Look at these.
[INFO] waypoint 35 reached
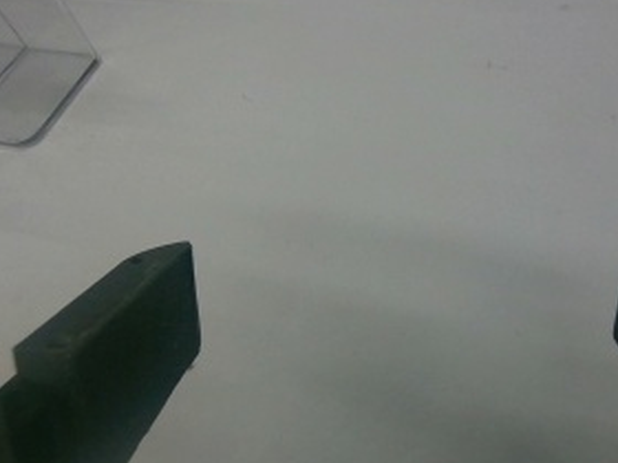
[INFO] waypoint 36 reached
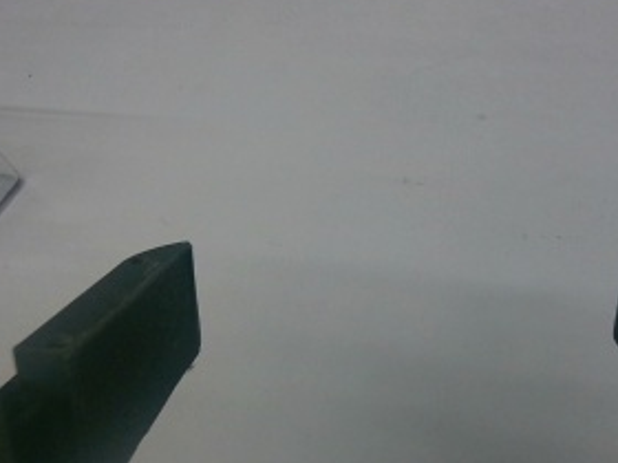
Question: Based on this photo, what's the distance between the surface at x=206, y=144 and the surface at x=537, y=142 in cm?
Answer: The Euclidean distance from the surface at x=206, y=144 to the surface at x=537, y=142 measures 15 cm.

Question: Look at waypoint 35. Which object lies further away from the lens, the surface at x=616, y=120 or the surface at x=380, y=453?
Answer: Between the surface at x=616, y=120 and the surface at x=380, y=453, the one lying at greater depth is the surface at x=616, y=120.

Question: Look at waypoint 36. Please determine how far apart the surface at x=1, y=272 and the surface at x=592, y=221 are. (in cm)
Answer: Measured in 3D, the distance from the surface at x=1, y=272 to the surface at x=592, y=221 is 23 cm.

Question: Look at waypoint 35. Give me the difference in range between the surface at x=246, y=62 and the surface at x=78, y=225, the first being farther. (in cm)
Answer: The surface at x=246, y=62 is more remote from the camera than the surface at x=78, y=225 by 3 cm.

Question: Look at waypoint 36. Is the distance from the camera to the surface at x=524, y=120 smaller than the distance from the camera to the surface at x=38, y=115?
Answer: Yes

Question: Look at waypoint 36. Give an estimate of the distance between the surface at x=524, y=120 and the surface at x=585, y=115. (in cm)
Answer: The surface at x=524, y=120 and the surface at x=585, y=115 sit about 3 cm from each other.

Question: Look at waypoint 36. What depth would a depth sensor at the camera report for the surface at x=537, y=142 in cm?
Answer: In camera coordinates, the surface at x=537, y=142 has a depth of 20 cm.

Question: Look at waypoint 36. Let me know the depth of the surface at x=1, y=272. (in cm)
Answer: In camera coordinates, the surface at x=1, y=272 has a depth of 20 cm.

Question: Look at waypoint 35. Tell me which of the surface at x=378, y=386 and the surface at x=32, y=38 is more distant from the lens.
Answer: For the surface at x=378, y=386 versus the surface at x=32, y=38, the deeper object is the surface at x=32, y=38.

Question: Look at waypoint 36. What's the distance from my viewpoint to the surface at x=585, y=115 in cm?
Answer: The camera depth at the surface at x=585, y=115 is 20 cm.

